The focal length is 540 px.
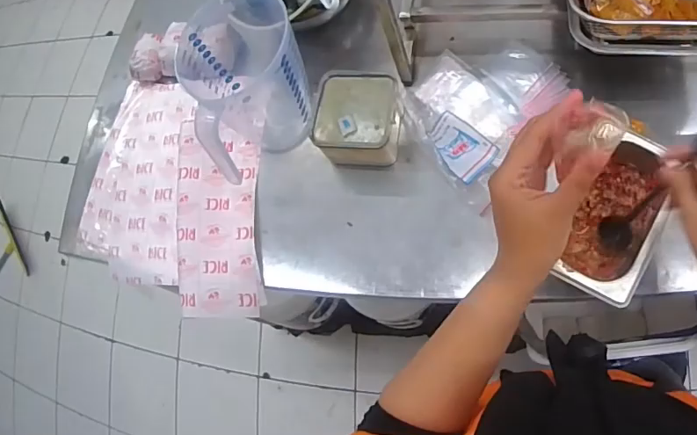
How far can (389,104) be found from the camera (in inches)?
25.08

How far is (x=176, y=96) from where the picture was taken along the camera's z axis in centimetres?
81.4

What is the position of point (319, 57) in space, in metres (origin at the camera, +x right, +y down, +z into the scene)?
(-0.053, -0.240, 0.819)

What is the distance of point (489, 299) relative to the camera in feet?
1.296

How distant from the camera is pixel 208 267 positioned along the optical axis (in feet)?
2.246

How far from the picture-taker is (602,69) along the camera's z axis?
698 millimetres

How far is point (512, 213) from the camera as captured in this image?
36.8cm

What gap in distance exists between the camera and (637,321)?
1095 millimetres

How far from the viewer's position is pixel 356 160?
677mm

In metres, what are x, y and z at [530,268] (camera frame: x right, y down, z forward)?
(0.129, 0.038, 0.376)

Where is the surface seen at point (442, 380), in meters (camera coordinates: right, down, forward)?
(0.064, 0.126, 0.404)

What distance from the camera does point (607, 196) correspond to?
54.7 cm
